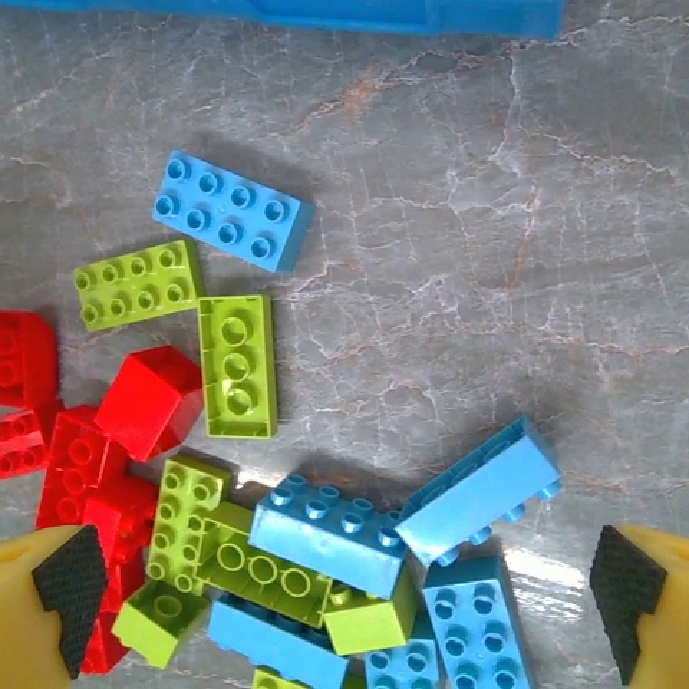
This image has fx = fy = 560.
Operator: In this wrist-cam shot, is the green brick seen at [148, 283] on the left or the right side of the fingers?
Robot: Left.
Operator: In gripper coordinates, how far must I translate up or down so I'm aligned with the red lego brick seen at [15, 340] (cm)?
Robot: Down by 5cm.
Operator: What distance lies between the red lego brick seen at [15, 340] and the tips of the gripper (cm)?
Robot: 25cm.
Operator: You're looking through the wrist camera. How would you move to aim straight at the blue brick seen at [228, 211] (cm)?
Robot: Left by 5cm; up by 2cm.
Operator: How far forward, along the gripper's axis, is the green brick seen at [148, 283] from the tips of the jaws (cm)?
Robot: 18cm.
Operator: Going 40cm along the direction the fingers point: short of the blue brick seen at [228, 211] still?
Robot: No.
